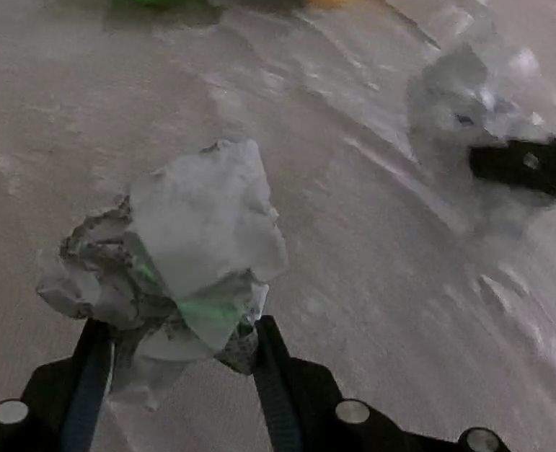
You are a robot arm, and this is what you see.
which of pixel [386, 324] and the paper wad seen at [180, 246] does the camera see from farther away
Probably pixel [386, 324].
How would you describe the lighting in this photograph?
Rather dim and muted.
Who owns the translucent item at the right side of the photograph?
The photograph cannot show that.
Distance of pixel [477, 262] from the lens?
Somewhere near 22.1 cm.
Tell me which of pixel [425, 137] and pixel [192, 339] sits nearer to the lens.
Pixel [192, 339] is nearer the lens.
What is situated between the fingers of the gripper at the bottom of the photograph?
A crumpled, whitish, paper-like wad.
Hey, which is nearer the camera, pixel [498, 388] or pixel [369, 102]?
Pixel [498, 388] is the nearer one.
